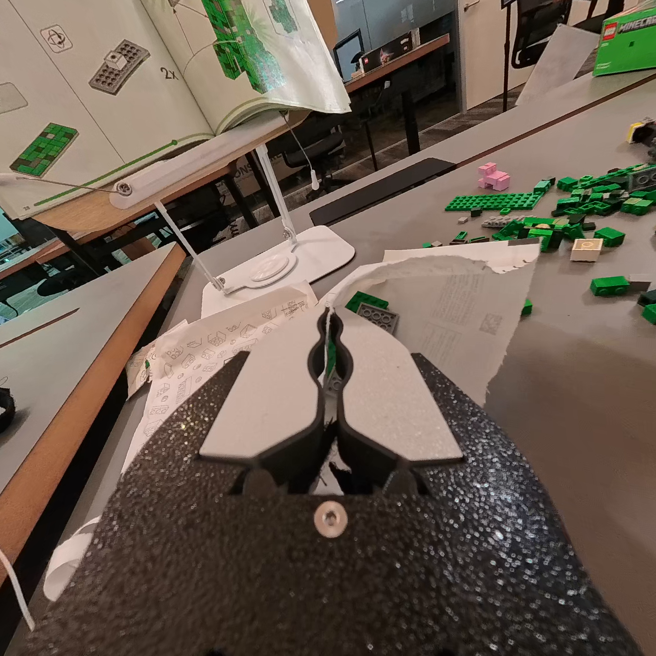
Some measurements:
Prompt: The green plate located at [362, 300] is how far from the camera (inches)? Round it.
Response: 5

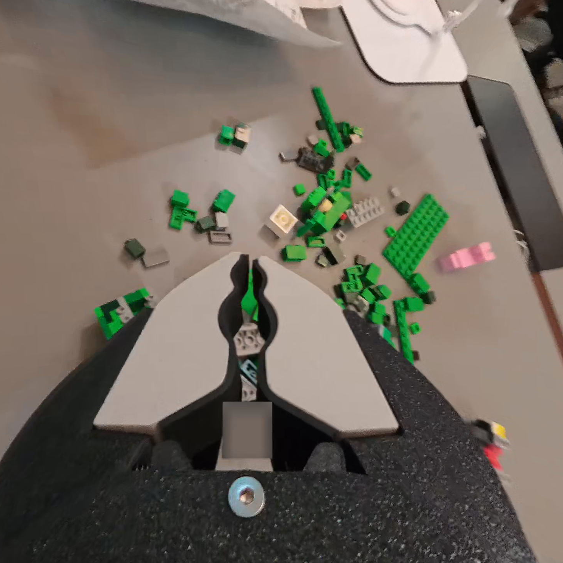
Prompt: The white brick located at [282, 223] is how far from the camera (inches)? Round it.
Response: 9

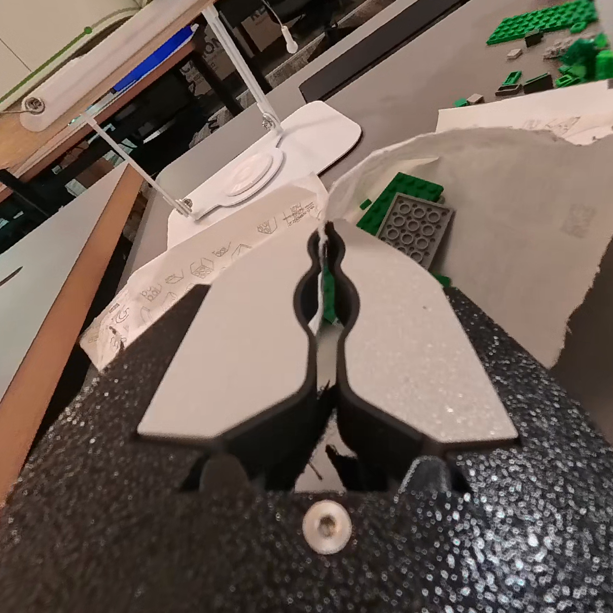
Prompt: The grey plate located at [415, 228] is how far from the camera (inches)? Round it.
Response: 5

